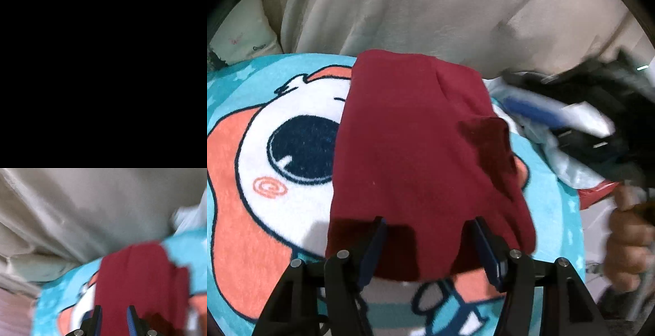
What's the as-the-crow-flies distance from the surface at x=190, y=229 to the surface at x=59, y=208 in centimetres? Answer: roughly 31.8 cm
checking depth order, the surface at x=190, y=229 or the surface at x=193, y=253 nearer the camera? Answer: the surface at x=193, y=253
Give the depth of the surface at x=158, y=212 relative to the camera. (in centimetres) Answer: roughly 27.0 cm
Please tell me whether the surface at x=25, y=290 or the surface at x=59, y=208 is farther from the camera. Answer: the surface at x=25, y=290
how far away is the surface at x=193, y=229 from the camera in this shot
(in centimetres) Answer: roughly 23.0 cm
the depth at the surface at x=55, y=228 in centimetres? Answer: roughly 36.6 cm
Between the surface at x=158, y=212 and the surface at x=55, y=228, how far is it in centimetres? Answer: roughly 29.1 cm
